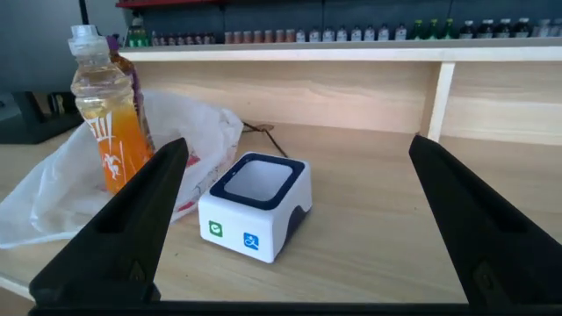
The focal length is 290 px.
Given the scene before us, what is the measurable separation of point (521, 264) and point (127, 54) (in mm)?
737

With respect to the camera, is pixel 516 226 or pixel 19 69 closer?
pixel 516 226

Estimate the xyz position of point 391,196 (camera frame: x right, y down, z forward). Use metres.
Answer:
(0.156, 0.053, 0.405)

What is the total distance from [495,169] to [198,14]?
2080 mm

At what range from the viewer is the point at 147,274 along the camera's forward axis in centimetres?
8.3

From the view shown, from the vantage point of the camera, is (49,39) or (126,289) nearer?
(126,289)

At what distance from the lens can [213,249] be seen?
0.331 m

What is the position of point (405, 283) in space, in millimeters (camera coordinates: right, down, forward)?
(122, 120, 280)

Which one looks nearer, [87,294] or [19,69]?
[87,294]

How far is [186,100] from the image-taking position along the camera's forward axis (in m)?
0.562

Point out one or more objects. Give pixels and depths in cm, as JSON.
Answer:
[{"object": "scanner", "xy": [256, 206], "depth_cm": 30.2}, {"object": "bag", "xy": [202, 132], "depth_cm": 54.3}, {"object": "orange bottle", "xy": [105, 132], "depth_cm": 37.3}]

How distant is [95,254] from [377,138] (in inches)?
22.27

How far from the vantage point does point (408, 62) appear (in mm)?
531

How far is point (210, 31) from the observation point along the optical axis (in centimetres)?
206.4

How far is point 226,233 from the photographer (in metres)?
0.316

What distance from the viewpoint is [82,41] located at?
1.111 feet

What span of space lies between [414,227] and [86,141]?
494 millimetres

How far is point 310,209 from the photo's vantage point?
1.277ft
